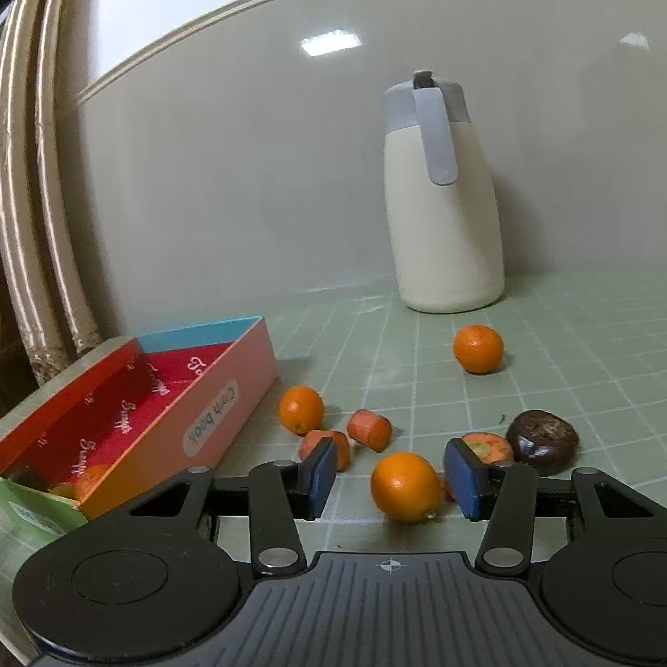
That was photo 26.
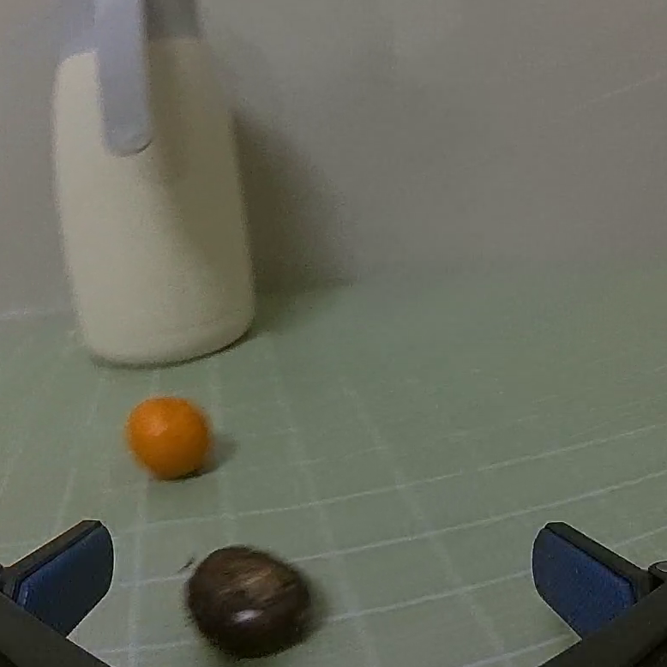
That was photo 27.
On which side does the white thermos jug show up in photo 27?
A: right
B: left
B
